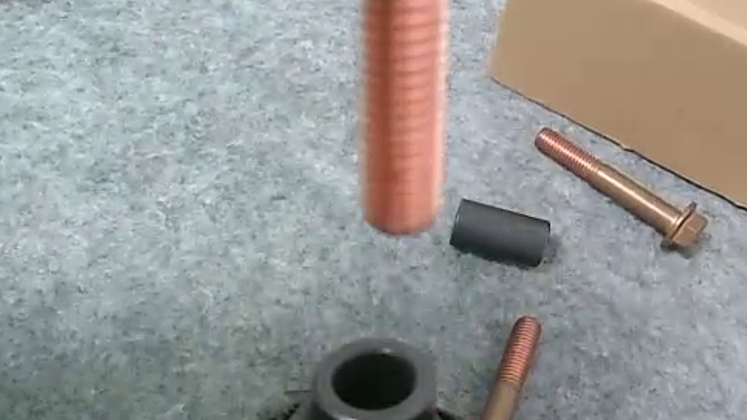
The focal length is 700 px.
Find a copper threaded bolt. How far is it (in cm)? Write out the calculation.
Pixel: (682, 228)
Endpoints: (545, 154), (699, 234)
Size in pixels = √((699 − 545)² + (234 − 154)²) = 174 px
Actual size ≈ 6.8 cm
Distance = focal length × actual size / size in pixels = 700 × 6.8 / 174 = 27.4 cm
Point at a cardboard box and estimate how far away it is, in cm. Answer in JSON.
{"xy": [623, 31], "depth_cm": 25.3}
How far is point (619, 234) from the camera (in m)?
0.275
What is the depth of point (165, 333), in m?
0.237
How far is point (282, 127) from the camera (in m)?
0.281
